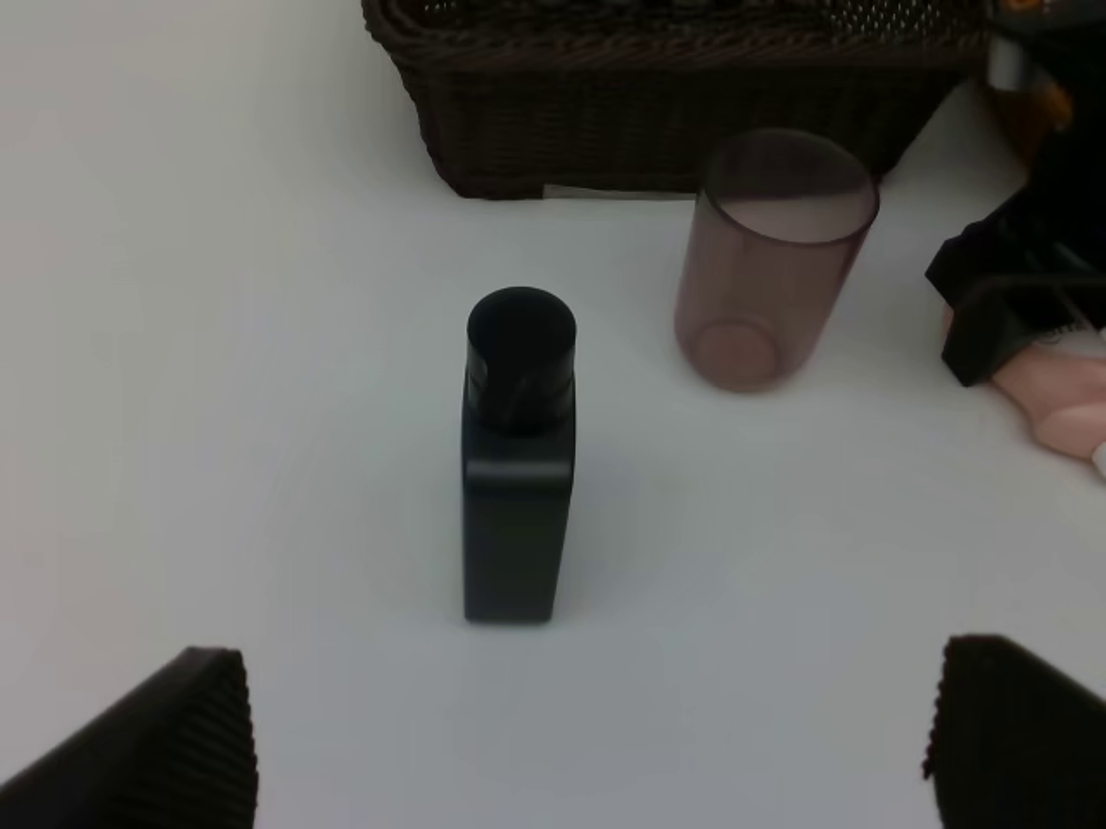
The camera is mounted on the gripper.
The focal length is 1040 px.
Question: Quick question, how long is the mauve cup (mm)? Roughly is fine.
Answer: 112

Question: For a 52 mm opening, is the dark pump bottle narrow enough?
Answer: Yes.

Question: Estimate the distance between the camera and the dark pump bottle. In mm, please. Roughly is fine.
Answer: 277

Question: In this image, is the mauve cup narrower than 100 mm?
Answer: Yes.

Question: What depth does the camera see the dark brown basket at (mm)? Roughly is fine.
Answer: 467

